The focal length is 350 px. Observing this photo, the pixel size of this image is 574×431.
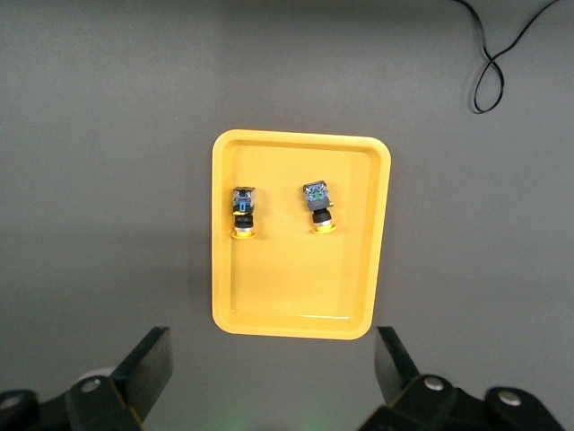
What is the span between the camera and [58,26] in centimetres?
50.6

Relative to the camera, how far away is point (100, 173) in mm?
554

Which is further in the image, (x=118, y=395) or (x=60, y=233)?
(x=60, y=233)

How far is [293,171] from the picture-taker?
0.54 meters

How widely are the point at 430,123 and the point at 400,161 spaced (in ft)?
0.23

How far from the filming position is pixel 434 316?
1.959 ft

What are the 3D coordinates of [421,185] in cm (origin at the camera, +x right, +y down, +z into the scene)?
(20.7, -5.0, 54.6)

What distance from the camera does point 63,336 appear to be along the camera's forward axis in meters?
0.62

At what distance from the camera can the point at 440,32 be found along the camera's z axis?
1.626 ft

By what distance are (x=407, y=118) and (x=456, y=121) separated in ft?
0.25

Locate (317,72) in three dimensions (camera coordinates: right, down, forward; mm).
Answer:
(41, -214, 512)

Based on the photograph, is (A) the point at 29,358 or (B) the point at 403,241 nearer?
(B) the point at 403,241

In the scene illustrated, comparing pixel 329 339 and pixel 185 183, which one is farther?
pixel 329 339

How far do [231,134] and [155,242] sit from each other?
0.23m

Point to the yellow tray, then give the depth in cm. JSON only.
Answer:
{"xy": [296, 286], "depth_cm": 58.8}

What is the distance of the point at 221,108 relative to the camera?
527mm

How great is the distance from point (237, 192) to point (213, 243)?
0.305 feet

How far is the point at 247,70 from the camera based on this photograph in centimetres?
51.4
